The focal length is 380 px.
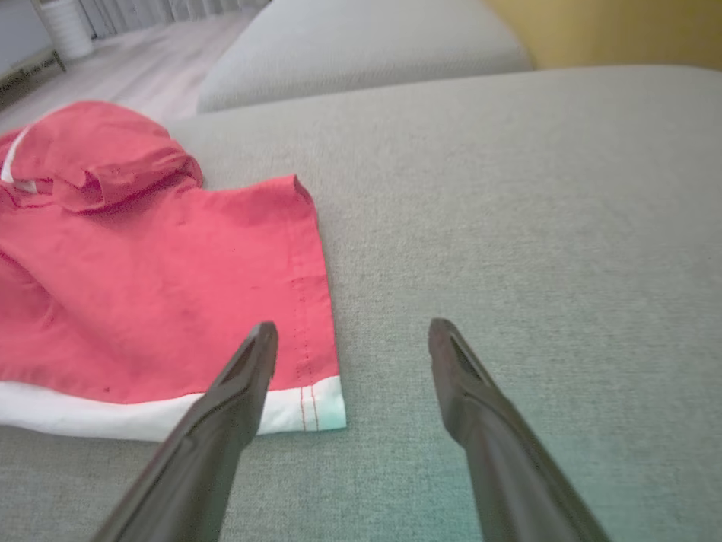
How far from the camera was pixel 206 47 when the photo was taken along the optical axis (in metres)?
2.442

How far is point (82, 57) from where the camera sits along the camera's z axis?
9.298ft

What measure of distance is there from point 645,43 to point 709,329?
1.679 feet

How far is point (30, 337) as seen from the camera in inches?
7.22

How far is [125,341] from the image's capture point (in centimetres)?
16.8

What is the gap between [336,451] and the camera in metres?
0.147

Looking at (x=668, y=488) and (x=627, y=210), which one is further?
(x=627, y=210)

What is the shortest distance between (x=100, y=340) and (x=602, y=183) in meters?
0.294

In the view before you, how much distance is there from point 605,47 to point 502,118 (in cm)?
34.5

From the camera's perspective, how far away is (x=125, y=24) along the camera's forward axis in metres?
3.370

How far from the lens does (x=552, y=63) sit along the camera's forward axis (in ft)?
1.957

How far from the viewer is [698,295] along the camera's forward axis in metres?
0.177

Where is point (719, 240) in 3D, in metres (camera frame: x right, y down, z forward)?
(0.187, -0.016, 0.198)

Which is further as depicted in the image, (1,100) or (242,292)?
(1,100)

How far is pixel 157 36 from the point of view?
297.7 cm

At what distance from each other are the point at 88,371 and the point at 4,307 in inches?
3.46

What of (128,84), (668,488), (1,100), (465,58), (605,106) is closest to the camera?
(668,488)

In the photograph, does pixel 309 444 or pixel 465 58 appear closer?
pixel 309 444

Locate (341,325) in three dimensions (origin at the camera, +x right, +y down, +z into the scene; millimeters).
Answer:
(-10, 27, 183)

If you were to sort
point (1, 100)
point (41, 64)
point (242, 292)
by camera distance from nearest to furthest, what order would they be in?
1. point (242, 292)
2. point (1, 100)
3. point (41, 64)

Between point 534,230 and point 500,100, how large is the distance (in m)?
0.178

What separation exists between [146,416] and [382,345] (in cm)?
10.8

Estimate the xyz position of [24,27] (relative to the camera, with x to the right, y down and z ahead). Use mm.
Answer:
(-2094, -1529, 2267)
